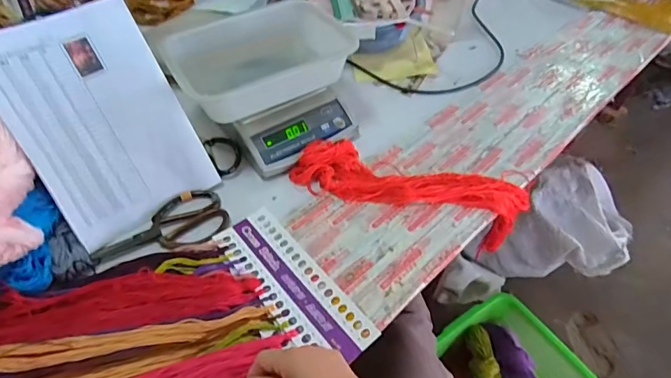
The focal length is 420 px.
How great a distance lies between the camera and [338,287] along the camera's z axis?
1.759 ft

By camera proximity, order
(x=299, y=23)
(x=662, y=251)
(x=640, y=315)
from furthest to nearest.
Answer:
(x=662, y=251)
(x=640, y=315)
(x=299, y=23)

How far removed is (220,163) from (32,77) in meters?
0.27

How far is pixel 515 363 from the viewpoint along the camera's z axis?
991 mm

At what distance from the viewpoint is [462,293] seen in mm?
1133

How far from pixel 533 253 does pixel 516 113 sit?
426mm

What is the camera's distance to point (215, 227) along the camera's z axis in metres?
0.59

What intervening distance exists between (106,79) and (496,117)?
2.087ft

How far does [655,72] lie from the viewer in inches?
77.75

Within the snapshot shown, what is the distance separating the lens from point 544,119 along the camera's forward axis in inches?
29.72

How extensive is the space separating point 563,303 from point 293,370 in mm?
1112

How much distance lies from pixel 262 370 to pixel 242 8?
2.497ft

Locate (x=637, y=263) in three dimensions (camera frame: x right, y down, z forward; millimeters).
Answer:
(921, 228, 1300)

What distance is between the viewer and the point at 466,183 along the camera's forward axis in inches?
24.89

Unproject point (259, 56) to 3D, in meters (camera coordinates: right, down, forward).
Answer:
(-0.127, -0.220, 0.695)

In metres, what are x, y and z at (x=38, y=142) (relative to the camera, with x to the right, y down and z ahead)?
(-0.380, -0.060, 0.529)

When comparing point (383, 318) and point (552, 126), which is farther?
point (552, 126)

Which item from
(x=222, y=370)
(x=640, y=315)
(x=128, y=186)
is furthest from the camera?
(x=640, y=315)

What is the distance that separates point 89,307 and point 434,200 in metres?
0.48

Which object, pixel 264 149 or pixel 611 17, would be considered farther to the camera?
pixel 611 17

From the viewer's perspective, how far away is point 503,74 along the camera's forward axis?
0.85m

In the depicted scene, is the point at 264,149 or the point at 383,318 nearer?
the point at 383,318

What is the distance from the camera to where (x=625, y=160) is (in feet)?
5.36
